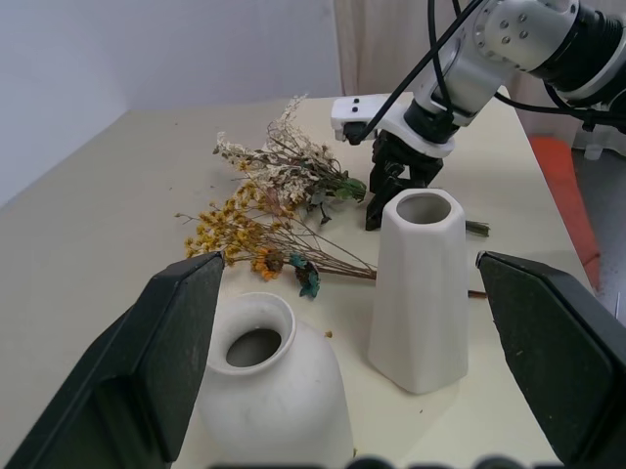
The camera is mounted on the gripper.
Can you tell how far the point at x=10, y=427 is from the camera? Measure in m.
0.310 m
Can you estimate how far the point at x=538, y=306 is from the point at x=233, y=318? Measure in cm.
14.7 cm
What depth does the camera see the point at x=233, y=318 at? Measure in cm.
19.3 cm
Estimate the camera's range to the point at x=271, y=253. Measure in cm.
38.8 cm
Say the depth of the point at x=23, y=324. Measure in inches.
15.6 in
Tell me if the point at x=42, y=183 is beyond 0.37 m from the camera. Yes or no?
yes
